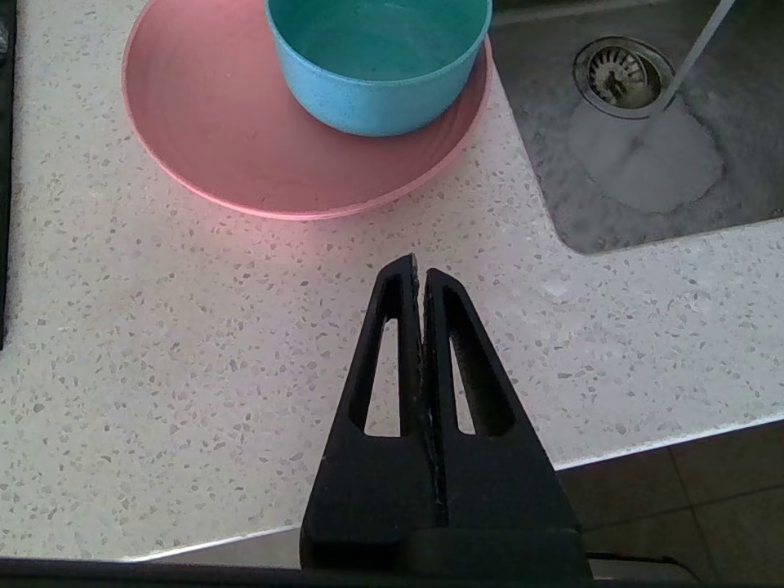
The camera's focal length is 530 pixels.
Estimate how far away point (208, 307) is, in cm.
27.4
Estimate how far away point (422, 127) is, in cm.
29.0
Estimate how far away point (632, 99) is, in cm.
32.2
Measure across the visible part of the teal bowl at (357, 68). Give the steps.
Physical size ~ 9.4 cm
Endpoints: (281, 68), (471, 68)
Size in the image = 471 - 281 = 190 px
